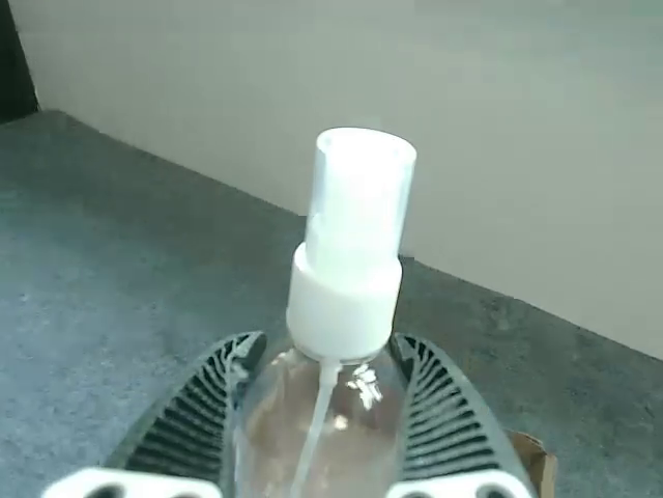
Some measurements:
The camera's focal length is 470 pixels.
Q: Which is further off, the point at (101, 80) or the bottle at (347, 258)?
A: point at (101, 80)
Q: Is the distance from the camera to the point at (152, 72) smaller than the distance from the camera to the point at (340, 158)?
A: no
Q: How far does the camera sit from the point at (509, 199) in cm? Number only.
A: 35.7
Q: The point at (345, 217) vs the point at (564, 294), which is nearer the lens?
A: point at (345, 217)
Q: What depth does the camera see the point at (283, 195) at in cm? Number only.
A: 47.3
